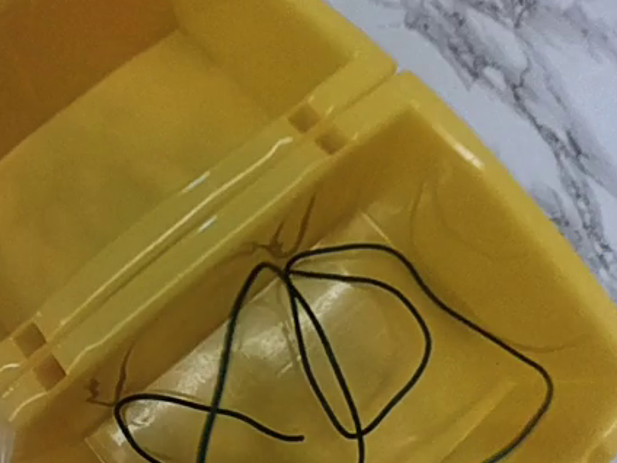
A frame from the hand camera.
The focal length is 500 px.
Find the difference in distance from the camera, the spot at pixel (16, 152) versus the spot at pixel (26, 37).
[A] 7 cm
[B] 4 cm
B
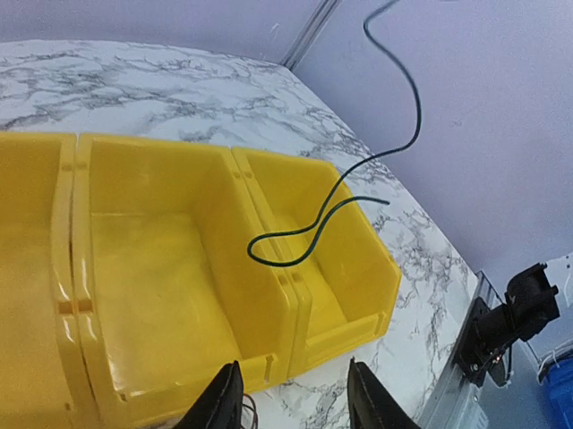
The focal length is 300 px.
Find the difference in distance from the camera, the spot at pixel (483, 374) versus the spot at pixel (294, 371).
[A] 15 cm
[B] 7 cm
A
